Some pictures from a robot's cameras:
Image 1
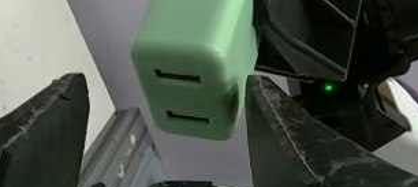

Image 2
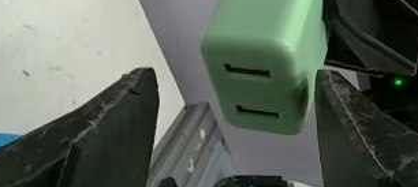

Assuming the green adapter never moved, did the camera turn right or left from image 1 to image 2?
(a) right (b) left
(b)
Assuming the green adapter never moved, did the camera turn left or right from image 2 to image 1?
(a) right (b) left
(a)
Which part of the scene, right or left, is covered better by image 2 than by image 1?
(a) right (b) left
(b)
